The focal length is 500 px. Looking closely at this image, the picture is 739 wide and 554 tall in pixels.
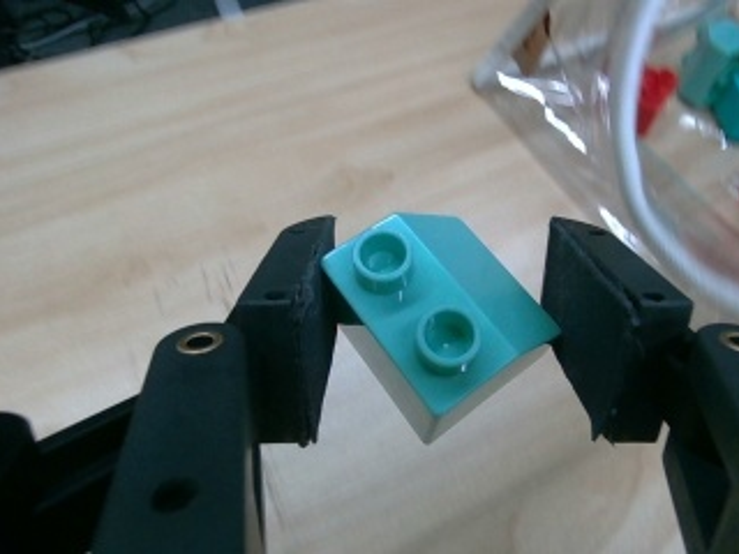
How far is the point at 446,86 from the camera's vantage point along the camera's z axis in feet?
0.942

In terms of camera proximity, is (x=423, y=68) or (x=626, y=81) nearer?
(x=626, y=81)

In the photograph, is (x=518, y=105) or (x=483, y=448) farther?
(x=518, y=105)

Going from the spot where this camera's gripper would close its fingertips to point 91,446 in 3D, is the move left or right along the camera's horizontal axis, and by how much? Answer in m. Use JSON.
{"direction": "left", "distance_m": 0.050}

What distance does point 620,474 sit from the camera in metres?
0.163

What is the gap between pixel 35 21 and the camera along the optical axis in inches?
63.12

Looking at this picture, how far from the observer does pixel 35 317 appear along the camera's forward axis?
216mm

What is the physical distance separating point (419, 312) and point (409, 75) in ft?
0.788

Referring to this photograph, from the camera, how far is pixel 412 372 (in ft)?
0.288

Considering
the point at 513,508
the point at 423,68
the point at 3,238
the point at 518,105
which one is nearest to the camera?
the point at 513,508

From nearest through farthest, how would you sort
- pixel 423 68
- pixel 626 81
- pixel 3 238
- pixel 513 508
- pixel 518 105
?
pixel 626 81 → pixel 513 508 → pixel 3 238 → pixel 518 105 → pixel 423 68

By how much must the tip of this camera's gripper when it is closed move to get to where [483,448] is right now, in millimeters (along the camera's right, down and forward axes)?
(26, 65, 65)

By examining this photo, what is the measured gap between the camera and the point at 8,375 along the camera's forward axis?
20.2cm

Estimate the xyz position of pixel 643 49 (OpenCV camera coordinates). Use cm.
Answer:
(4.8, -4.0, 8.4)

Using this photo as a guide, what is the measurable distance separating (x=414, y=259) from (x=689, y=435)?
0.175 feet

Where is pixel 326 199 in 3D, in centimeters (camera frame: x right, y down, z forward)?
(-2.0, -3.7, 24.3)

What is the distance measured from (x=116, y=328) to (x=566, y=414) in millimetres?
179

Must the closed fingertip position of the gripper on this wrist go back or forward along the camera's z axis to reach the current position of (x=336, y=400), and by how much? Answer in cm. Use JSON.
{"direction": "forward", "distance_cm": 7.9}

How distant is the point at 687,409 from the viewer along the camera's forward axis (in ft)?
0.228

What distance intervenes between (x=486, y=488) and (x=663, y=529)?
0.189ft

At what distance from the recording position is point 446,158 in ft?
0.832

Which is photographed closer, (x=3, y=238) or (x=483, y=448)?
(x=483, y=448)

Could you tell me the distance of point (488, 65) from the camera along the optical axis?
27.9 cm

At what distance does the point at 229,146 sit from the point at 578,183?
17.9 cm

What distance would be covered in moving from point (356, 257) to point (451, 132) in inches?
7.55

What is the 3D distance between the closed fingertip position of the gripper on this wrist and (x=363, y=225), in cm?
12.8

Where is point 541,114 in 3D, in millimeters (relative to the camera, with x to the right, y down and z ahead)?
(94, -89, 267)
